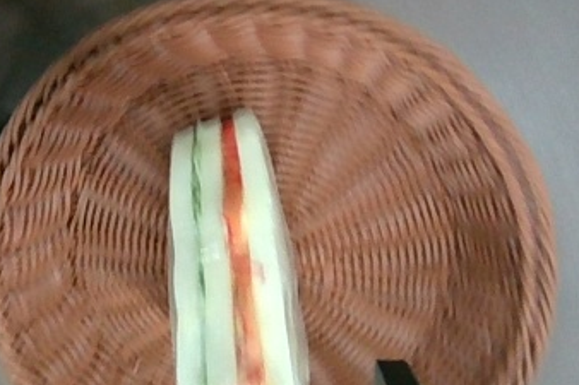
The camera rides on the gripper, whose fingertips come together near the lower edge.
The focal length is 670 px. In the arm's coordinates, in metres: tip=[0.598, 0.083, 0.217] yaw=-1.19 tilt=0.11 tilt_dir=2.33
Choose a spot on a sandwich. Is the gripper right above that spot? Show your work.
Sandwich: at (233, 276)
Spot straight below the gripper: (238, 199)
Gap right in the picture ~ -0.001 m
Gap up in the picture ~ -0.029 m
Picture right, in the arm's axes = (cos(yaw), sin(yaw)) = (cos(-1.19), sin(-1.19)) = (0.372, -0.928)
Picture up, in the arm's axes = (-sin(yaw), cos(yaw)) = (0.928, 0.372)
Move = gap right * picture right + gap up * picture up = -0.001 * (0.372, -0.928) + (-0.029) * (0.928, 0.372) = (-0.027, -0.010) m
New position = tip + move = (0.598, 0.083) + (-0.027, -0.010) = (0.571, 0.073) m
Distance to move = sqrt((-0.027)**2 + (-0.010)**2) = 0.029 m
Lined up (within 0.02 m)? 0.029 >= 0.02, so no
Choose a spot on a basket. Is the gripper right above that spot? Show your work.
Basket: at (418, 201)
Spot straight below the gripper: (238, 199)
Gap right in the picture ~ 0.093 m
Gap up in the picture ~ -0.016 m
Picture right, in the arm's axes = (cos(yaw), sin(yaw)) = (cos(-1.19), sin(-1.19)) = (0.372, -0.928)
Picture up, in the arm's axes = (-sin(yaw), cos(yaw)) = (0.928, 0.372)
Move = gap right * picture right + gap up * picture up = 0.093 * (0.372, -0.928) + (-0.016) * (0.928, 0.372) = (0.020, -0.092) m
New position = tip + move = (0.598, 0.083) + (0.020, -0.092) = (0.618, -0.009) m
Distance to move = sqrt(0.020**2 + (-0.092)**2) = 0.094 m
Lined up (within 0.02 m)? 0.094 >= 0.02, so no
